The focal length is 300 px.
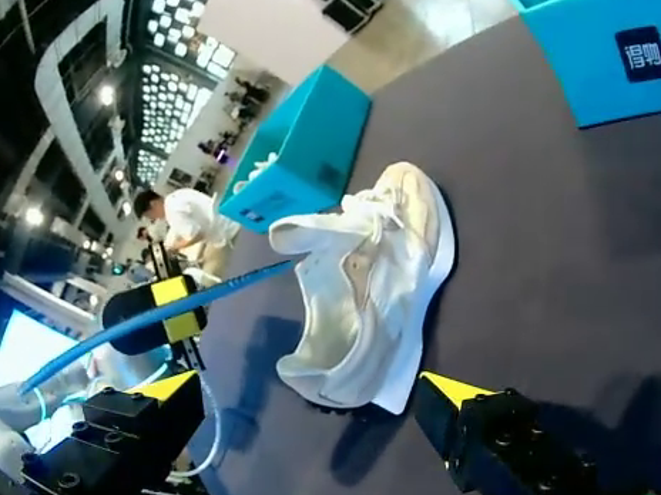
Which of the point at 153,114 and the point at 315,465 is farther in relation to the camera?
the point at 153,114

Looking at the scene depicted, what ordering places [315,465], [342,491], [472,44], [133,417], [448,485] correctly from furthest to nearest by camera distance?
[472,44] > [315,465] > [342,491] > [448,485] > [133,417]

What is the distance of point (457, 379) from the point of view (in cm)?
23.0

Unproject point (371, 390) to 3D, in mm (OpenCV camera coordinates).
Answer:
(37, 123, 236)

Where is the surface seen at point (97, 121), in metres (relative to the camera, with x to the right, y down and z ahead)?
(-5.614, -3.266, 5.235)

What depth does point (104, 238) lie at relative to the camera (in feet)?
19.756

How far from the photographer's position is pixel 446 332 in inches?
10.38

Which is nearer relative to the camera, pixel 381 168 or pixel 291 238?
pixel 291 238

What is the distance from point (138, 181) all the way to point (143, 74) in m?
2.913

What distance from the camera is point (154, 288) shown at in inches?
8.04

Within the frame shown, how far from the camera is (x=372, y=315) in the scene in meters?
0.237

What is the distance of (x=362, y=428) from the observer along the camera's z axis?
0.278m

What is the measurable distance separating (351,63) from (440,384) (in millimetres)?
4618

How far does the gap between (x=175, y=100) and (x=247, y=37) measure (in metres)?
2.786

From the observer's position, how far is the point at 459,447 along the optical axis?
0.227 ft

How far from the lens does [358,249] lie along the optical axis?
251 mm

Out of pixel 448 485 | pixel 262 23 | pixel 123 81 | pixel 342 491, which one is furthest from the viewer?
pixel 123 81

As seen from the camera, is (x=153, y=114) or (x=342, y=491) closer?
(x=342, y=491)

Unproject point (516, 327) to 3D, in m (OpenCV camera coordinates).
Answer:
(0.157, 0.064, 0.210)

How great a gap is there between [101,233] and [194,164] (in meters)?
3.036

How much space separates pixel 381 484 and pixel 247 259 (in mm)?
691

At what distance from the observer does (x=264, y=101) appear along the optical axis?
249.36 inches

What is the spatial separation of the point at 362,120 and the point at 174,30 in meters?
7.088
